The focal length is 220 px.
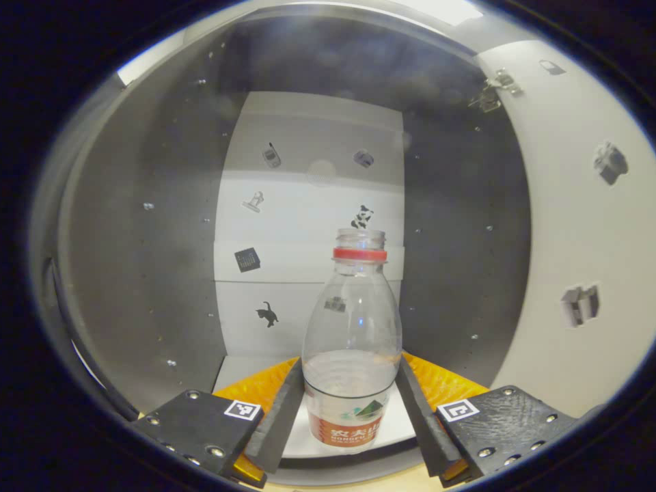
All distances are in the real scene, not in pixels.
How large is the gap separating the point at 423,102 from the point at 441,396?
0.490 meters

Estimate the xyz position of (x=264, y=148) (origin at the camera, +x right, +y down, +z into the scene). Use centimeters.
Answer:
(-11.7, -19.7, 34.5)

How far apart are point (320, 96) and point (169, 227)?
16.28 inches

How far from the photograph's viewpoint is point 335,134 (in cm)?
37.6

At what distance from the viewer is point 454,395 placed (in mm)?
70

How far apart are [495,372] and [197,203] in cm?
42.5

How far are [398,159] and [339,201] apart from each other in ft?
0.557

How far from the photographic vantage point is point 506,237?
176 millimetres

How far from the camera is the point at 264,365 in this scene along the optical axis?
0.307 m

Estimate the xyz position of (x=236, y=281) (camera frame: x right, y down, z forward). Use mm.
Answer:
(-151, 63, 330)

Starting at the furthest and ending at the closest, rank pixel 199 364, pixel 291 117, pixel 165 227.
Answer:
pixel 291 117
pixel 199 364
pixel 165 227

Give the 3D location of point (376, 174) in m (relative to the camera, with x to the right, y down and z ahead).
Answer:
(0.089, -0.155, 0.388)

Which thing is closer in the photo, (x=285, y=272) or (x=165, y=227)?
(x=165, y=227)

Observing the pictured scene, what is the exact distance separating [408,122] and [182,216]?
0.453 m

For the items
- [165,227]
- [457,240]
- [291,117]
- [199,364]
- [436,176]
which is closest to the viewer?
[165,227]

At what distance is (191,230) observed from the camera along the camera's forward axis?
0.747 ft

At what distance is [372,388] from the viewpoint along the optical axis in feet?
0.310

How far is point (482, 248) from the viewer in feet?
0.694

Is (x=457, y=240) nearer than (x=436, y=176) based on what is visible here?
Yes

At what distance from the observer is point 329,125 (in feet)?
1.226

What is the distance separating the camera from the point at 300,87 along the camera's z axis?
12.96 inches

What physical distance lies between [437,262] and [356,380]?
0.838ft
